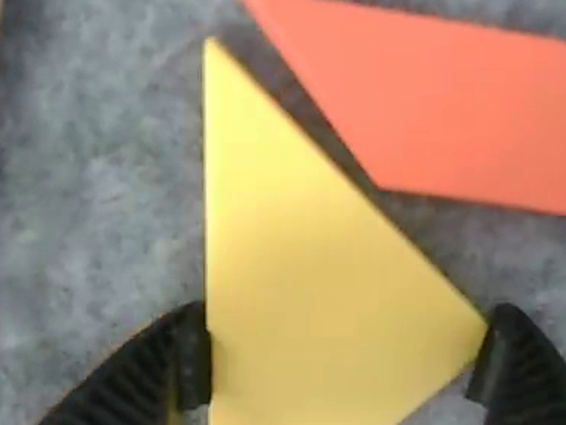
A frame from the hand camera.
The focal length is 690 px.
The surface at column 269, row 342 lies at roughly 4.5 in from the camera.
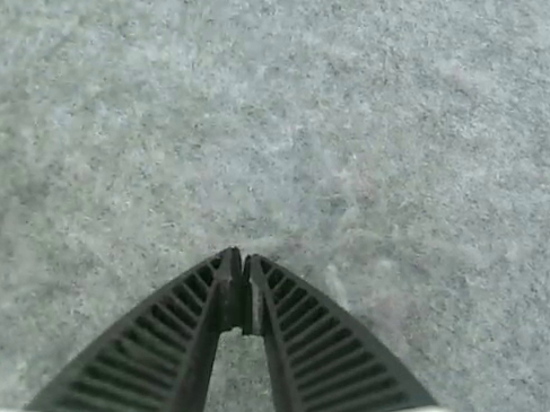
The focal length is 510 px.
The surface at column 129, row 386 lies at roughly 3.7 in from the camera.
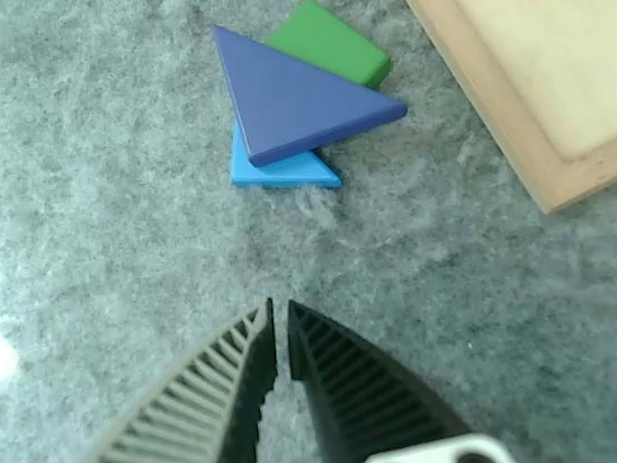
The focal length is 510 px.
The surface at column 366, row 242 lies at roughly 5.9 in from the camera.
